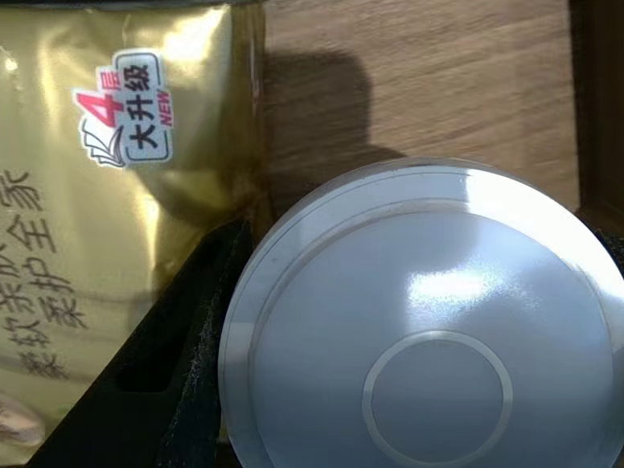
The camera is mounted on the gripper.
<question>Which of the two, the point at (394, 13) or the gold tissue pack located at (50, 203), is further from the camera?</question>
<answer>point at (394, 13)</answer>
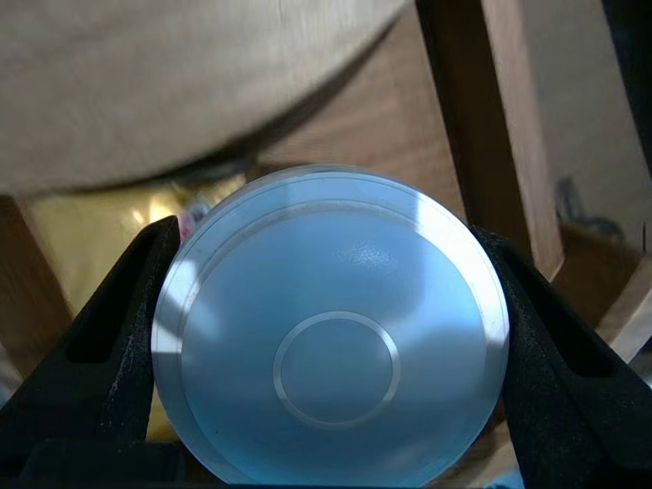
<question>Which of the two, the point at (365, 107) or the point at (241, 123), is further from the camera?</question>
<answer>point at (365, 107)</answer>
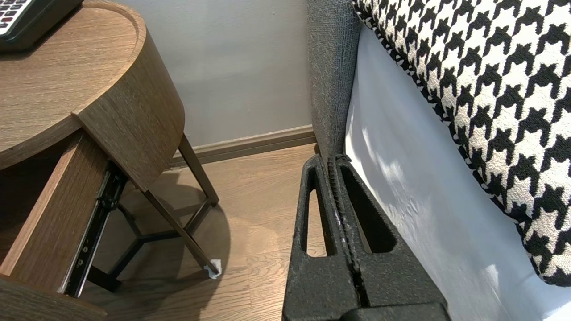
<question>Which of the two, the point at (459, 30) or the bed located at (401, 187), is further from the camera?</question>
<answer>bed located at (401, 187)</answer>
